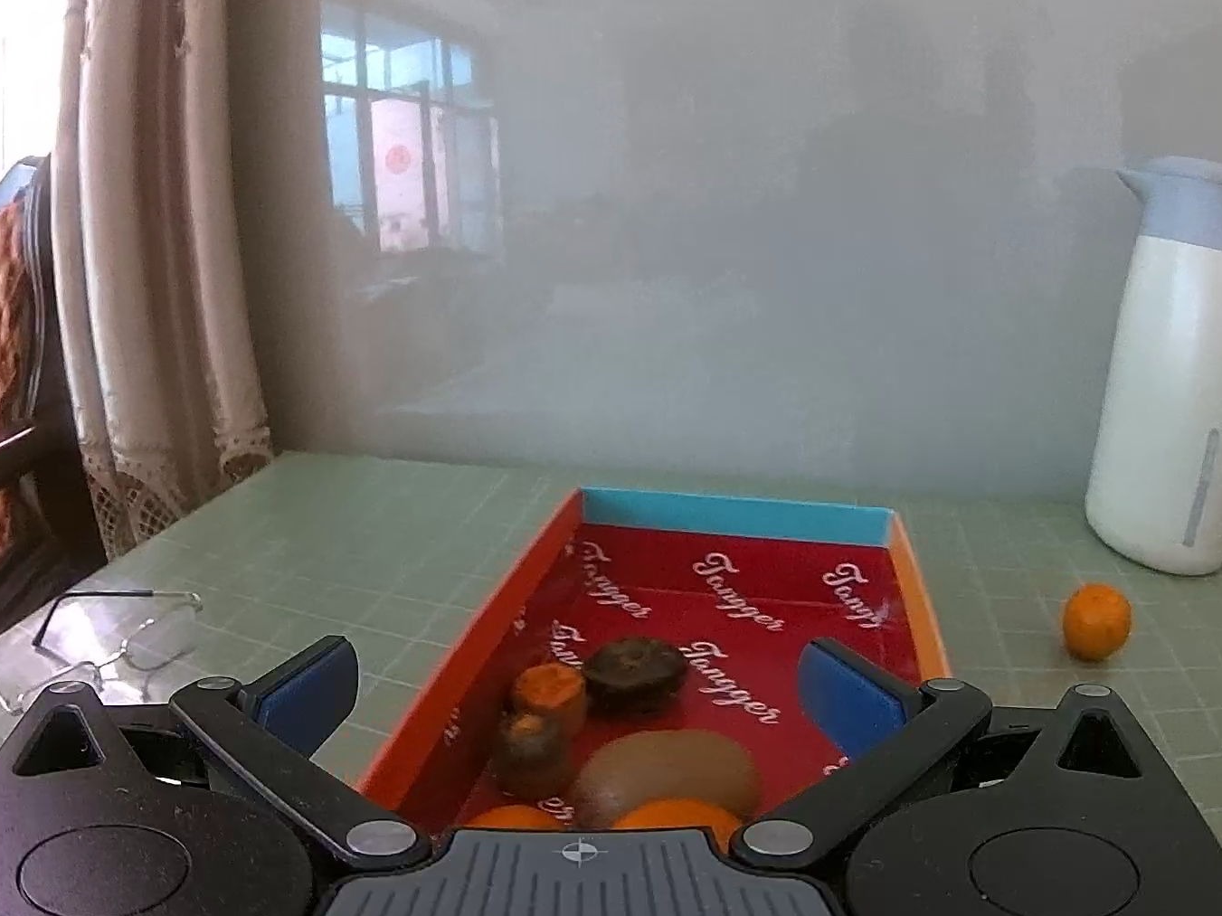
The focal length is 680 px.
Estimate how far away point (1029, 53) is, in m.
0.339
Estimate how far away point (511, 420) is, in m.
0.584
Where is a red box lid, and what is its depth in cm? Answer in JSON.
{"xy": [911, 589], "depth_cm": 26.1}
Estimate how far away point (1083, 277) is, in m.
0.385
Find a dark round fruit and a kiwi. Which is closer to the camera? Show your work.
Dark round fruit: at (635, 670), depth ≈ 26.4 cm
Kiwi: at (671, 765), depth ≈ 18.9 cm
Depths: 18.9 < 26.4
Closer: kiwi
